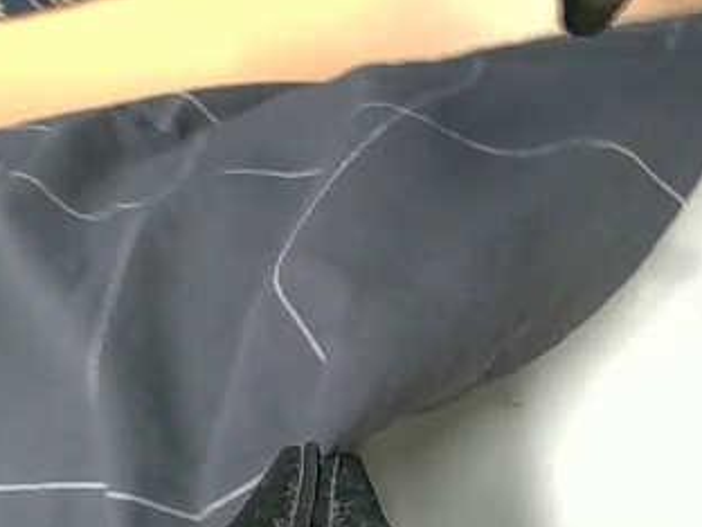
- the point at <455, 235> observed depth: 187 mm
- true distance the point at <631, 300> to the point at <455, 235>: 45 mm
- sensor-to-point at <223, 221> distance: 237 mm
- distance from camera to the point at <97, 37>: 415 mm
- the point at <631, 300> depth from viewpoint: 198 mm
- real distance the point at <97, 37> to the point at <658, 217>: 299 mm
